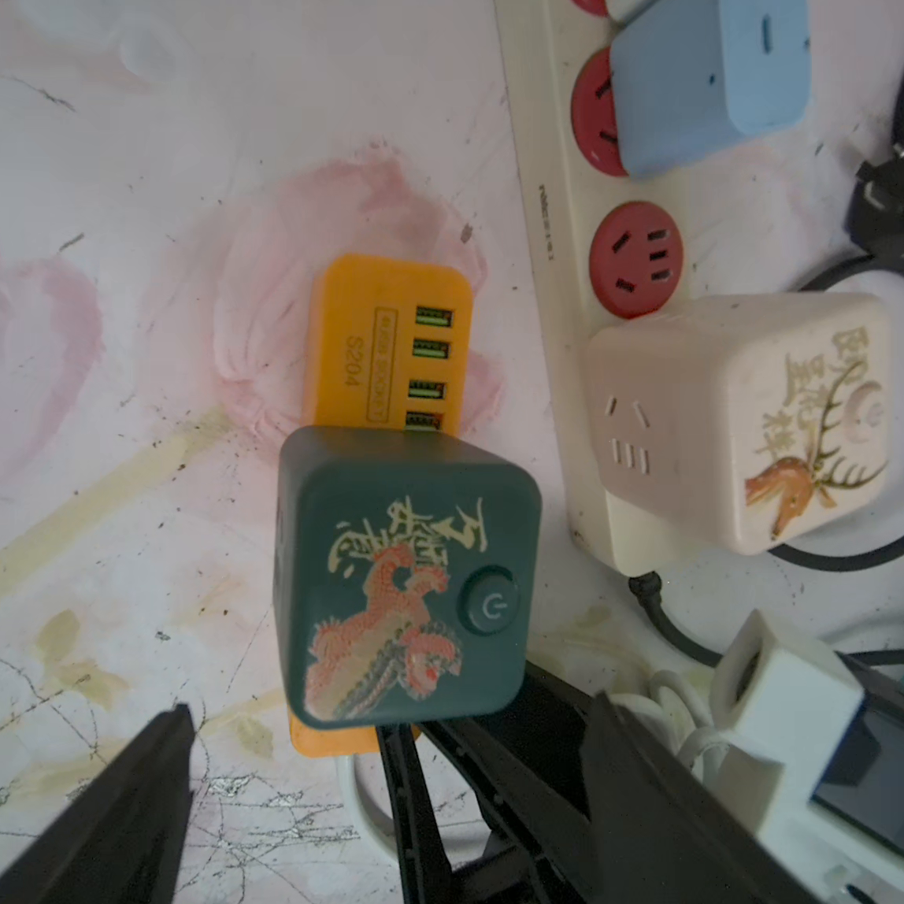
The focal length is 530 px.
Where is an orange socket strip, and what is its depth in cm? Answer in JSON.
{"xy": [389, 313], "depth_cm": 16.4}
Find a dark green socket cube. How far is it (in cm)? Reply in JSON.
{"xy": [405, 513], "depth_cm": 11.1}
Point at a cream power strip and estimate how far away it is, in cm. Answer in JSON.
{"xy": [552, 34], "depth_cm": 16.5}
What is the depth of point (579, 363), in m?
0.192
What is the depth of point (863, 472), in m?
0.145
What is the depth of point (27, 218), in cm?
16.3
